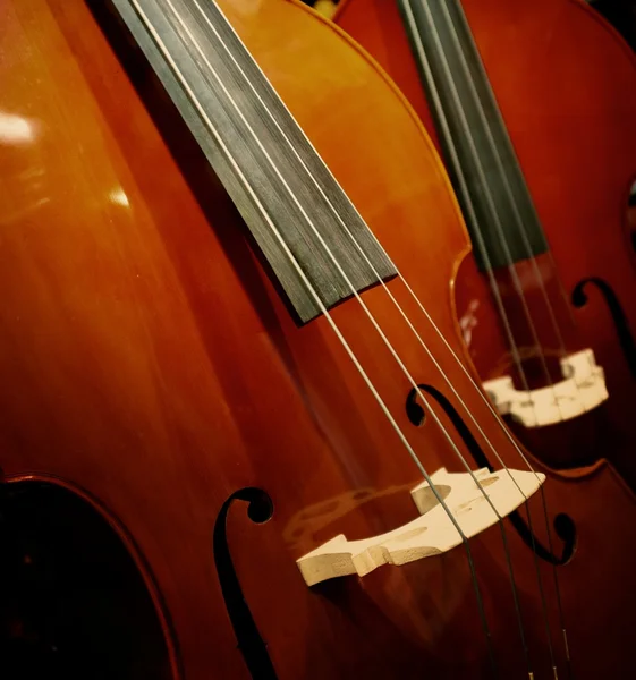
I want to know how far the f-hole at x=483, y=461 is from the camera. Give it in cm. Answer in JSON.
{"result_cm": 31.0}
